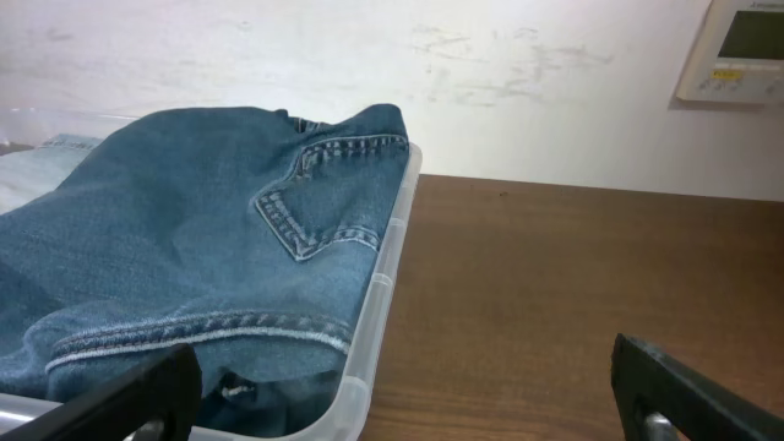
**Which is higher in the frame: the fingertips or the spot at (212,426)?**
the fingertips

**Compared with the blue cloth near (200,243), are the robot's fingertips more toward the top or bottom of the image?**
bottom

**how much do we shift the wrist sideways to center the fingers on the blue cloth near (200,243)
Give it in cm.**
left by 10.4

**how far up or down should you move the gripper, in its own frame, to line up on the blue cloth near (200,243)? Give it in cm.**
down by 3.1

